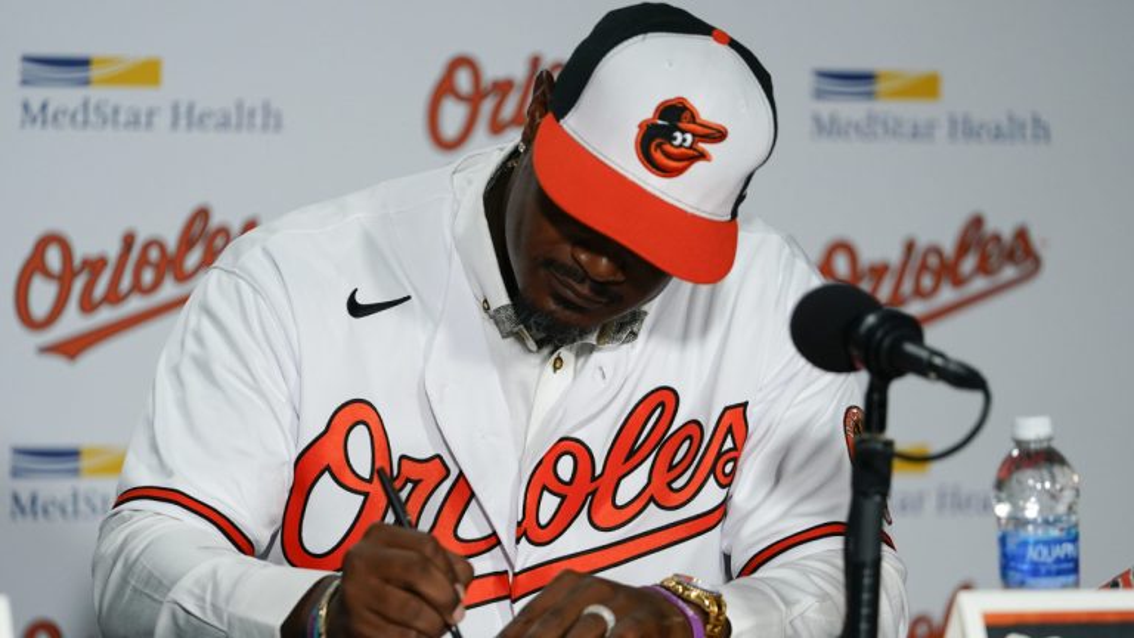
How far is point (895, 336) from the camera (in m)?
4.580
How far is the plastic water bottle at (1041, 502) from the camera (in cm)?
485.7
